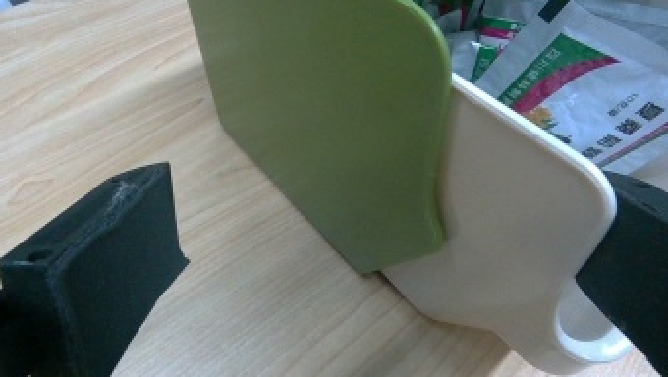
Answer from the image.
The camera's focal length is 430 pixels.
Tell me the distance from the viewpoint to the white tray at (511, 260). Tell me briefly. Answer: 9.6 centimeters or so.
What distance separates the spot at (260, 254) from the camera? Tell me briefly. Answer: Roughly 19.4 centimeters.
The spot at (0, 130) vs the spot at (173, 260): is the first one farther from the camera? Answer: yes
